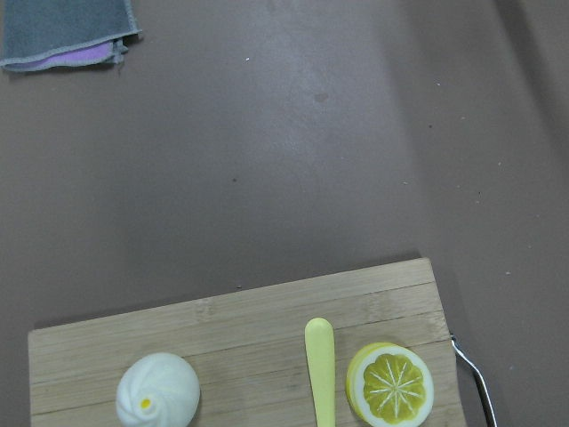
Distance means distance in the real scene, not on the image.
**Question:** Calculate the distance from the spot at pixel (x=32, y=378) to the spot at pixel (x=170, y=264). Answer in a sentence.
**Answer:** The distance from the spot at pixel (x=32, y=378) to the spot at pixel (x=170, y=264) is 13.5 centimetres.

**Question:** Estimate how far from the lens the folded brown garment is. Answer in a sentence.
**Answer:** I can't tell, because I don't see any folded brown garment.

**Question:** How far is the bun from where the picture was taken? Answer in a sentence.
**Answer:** The distance from the camera to the bun comes out to 28.1 centimetres.

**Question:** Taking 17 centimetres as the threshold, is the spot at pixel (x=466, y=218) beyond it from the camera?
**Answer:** Yes

